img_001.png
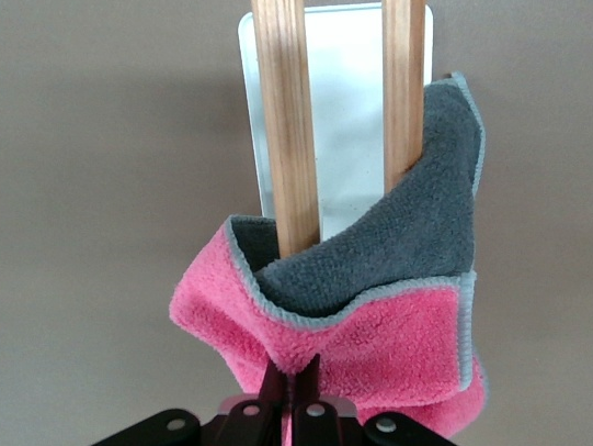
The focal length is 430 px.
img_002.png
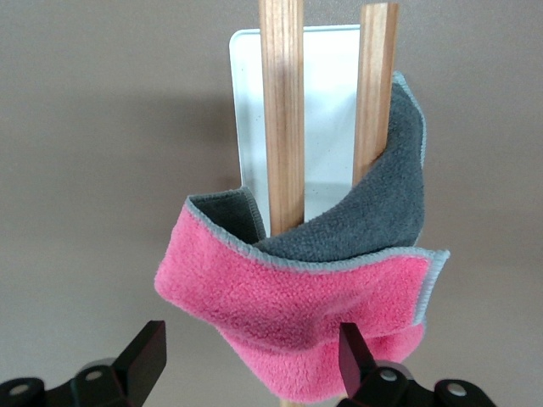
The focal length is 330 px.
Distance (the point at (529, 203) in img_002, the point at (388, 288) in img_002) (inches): 8
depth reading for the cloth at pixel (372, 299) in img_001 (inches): 5
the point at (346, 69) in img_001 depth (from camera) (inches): 9
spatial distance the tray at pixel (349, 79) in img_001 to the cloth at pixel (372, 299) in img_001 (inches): 6
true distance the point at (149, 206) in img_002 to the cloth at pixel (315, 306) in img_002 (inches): 8
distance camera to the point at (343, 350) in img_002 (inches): 6
